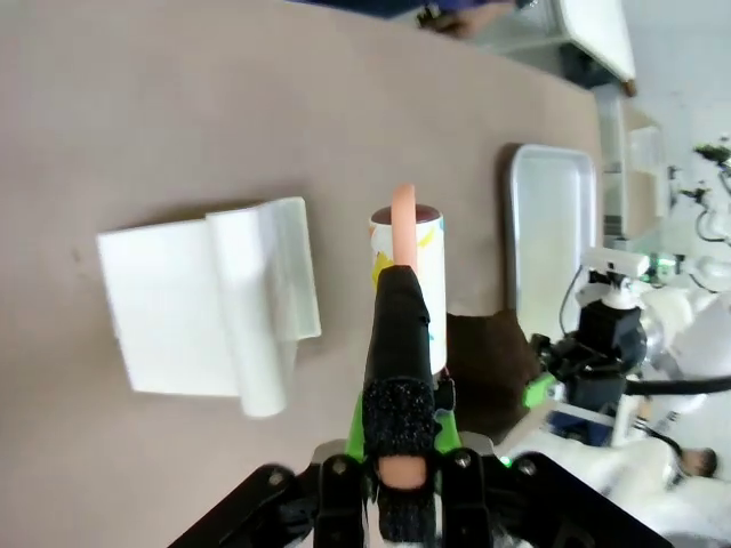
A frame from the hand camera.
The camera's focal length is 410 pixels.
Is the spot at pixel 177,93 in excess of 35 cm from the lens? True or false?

False

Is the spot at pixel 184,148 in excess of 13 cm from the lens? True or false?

True

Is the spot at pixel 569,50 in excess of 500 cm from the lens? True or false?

False

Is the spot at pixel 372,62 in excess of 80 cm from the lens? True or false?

False

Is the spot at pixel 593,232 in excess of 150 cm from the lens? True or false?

False

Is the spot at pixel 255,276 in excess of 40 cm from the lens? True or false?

False

